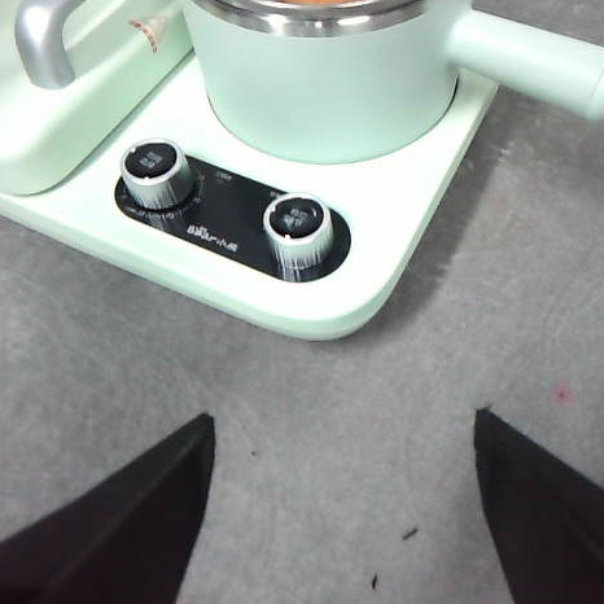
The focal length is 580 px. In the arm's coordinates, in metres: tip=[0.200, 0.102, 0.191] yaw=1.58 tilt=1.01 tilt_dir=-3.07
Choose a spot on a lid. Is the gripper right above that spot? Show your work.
Lid: at (245, 4)
Spot straight below the gripper: (375, 586)
Gap right in the image ≈ -0.046 m
Gap up in the image ≈ 0.203 m
Image right, in the arm's axes = (cos(yaw), sin(yaw)) = (cos(1.58), sin(1.58)) = (-0.009, 1.000)
Image up, in the arm's axes = (-sin(yaw), cos(yaw)) = (-1.000, -0.009)
Move = gap right * image right + gap up * image up = -0.046 * (-0.009, 1.000) + 0.203 * (-1.000, -0.009) = (-0.203, -0.048) m
Target = tip + move = (0.200, 0.102) + (-0.203, -0.048) = (-0.003, 0.054) m
Length of the move = sqrt((-0.203)^2 + (-0.048)^2) = 0.209 m
Lined up (within 0.02 m)? 0.209 >= 0.02, so no
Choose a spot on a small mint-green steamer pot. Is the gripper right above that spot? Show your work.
Small mint-green steamer pot: at (335, 82)
Spot straight below the gripper: (375, 586)
Gap right in the image ≈ -0.010 m
Gap up in the image ≈ 0.196 m
Image right, in the arm's axes = (cos(yaw), sin(yaw)) = (cos(1.58), sin(1.58)) = (-0.009, 1.000)
Image up, in the arm's axes = (-sin(yaw), cos(yaw)) = (-1.000, -0.009)
Move = gap right * image right + gap up * image up = -0.010 * (-0.009, 1.000) + 0.196 * (-1.000, -0.009) = (-0.196, -0.012) m
Target = tip + move = (0.200, 0.102) + (-0.196, -0.012) = (0.004, 0.090) m
Length of the move = sqrt((-0.196)^2 + (-0.012)^2) = 0.196 m
Lined up (within 0.02 m)? 0.196 >= 0.02, so no
